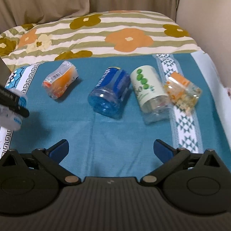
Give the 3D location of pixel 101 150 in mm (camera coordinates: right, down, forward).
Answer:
(-27, 68, 253)

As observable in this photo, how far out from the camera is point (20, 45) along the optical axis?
2.804 feet

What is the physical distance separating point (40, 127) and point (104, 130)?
0.157 metres

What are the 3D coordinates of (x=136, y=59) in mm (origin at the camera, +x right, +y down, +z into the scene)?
(66, -172, 377)

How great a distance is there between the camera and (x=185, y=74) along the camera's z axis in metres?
0.333

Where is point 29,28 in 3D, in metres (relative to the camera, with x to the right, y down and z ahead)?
(-0.951, -0.961, 1.006)

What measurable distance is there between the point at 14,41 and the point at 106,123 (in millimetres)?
1364

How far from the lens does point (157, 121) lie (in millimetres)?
274

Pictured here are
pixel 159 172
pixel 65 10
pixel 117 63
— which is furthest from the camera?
pixel 65 10

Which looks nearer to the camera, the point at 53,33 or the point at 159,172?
the point at 159,172

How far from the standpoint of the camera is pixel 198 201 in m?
0.037

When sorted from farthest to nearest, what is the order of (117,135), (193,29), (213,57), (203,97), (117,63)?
(193,29)
(213,57)
(117,63)
(203,97)
(117,135)

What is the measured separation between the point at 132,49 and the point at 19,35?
1230 millimetres

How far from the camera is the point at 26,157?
0.076 metres

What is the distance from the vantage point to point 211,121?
0.261 meters

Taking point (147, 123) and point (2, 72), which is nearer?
point (147, 123)

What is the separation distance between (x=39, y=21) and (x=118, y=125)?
65.66 inches

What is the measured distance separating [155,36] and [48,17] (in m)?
1.208

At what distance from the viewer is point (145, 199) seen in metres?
0.045

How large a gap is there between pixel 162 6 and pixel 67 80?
145.6 cm

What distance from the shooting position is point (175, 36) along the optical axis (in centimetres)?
71.2

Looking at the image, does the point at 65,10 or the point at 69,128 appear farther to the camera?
the point at 65,10

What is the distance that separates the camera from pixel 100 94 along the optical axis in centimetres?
23.7
